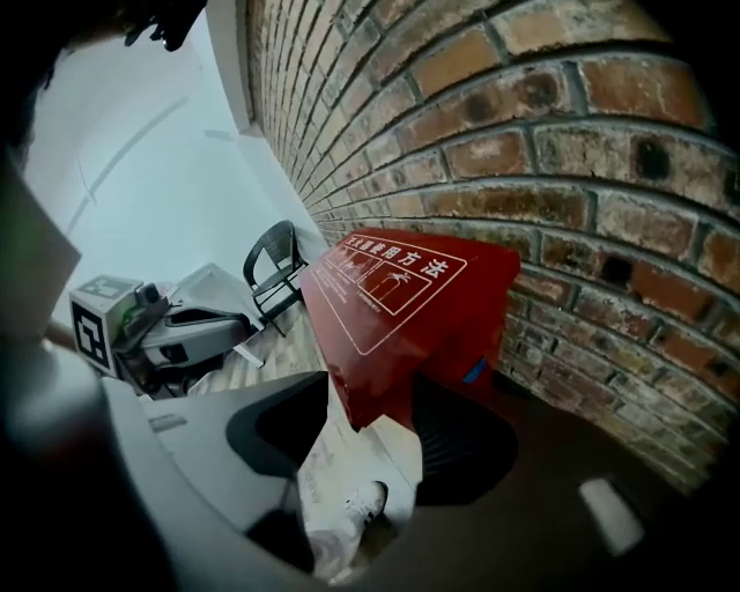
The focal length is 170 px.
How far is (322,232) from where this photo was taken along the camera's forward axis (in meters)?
1.277

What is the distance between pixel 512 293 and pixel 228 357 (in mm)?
2093

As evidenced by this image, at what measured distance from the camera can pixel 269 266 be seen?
1.306 meters

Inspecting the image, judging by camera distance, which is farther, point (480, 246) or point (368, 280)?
point (368, 280)

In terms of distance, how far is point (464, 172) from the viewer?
193 mm

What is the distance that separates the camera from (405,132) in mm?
215

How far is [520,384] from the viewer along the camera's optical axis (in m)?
0.353

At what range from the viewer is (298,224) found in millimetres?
1264

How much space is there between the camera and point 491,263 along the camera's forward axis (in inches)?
5.28

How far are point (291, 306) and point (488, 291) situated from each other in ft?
5.517

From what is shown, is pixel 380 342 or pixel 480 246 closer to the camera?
pixel 380 342

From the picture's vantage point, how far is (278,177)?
1.062 metres

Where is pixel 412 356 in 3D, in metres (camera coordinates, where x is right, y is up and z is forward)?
(0.027, -0.046, 0.113)

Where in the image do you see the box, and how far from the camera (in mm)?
(399,301), 155 mm

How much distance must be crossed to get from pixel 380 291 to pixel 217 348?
16.9 centimetres

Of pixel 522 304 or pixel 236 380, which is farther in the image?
pixel 236 380

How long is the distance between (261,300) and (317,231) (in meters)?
0.798

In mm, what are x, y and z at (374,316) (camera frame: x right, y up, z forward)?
(2, -24, 157)
